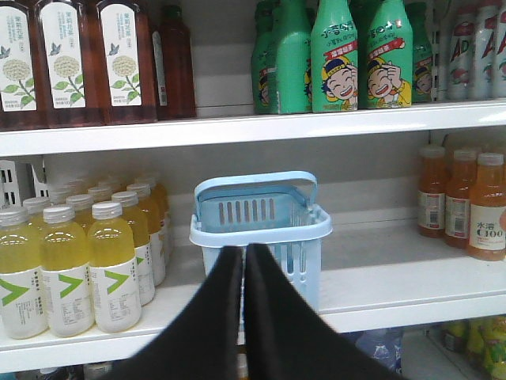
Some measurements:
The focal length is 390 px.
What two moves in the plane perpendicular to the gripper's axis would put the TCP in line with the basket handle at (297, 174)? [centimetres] To line the gripper up with the basket handle at (297, 174) in its own frame, it should move 8.1 centimetres to the right and 12.4 centimetres down.
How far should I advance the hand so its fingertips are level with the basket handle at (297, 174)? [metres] Ignoring sideways offset, the basket handle at (297, 174) is ahead of the fingertips along the gripper's pointing direction by 0.395 metres.
